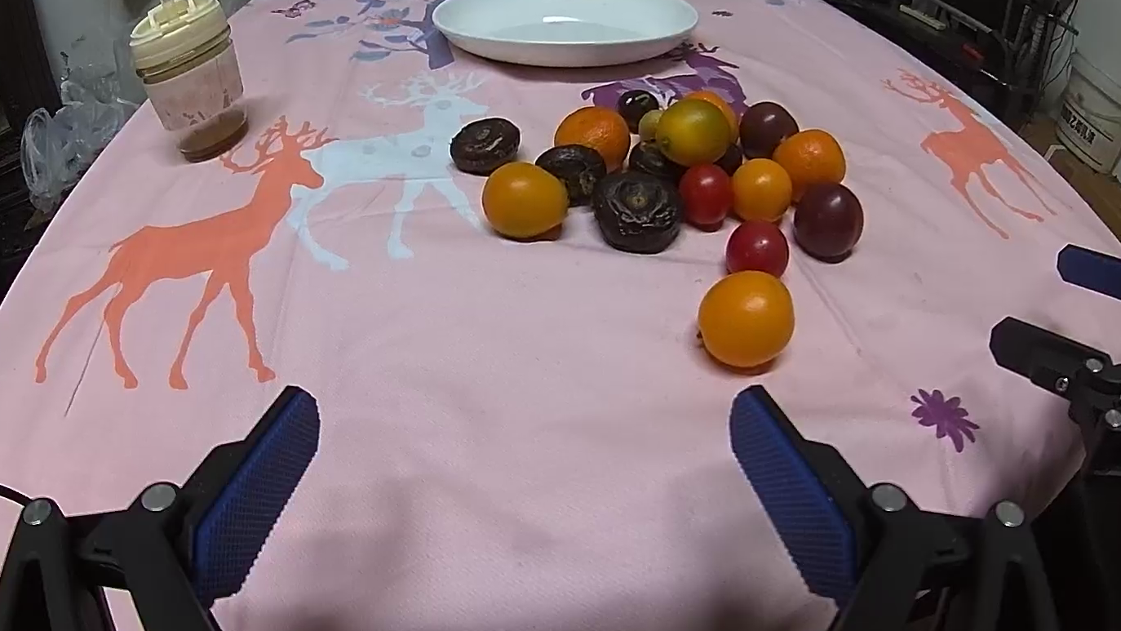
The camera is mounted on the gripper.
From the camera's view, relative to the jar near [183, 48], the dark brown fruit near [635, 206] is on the right.
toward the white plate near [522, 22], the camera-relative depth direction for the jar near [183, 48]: farther
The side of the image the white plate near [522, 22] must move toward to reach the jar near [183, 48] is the left.
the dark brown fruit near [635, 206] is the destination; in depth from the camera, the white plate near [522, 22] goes closer
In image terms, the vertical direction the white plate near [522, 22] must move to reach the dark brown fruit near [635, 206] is down.
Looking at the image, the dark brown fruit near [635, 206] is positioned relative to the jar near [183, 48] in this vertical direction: down.
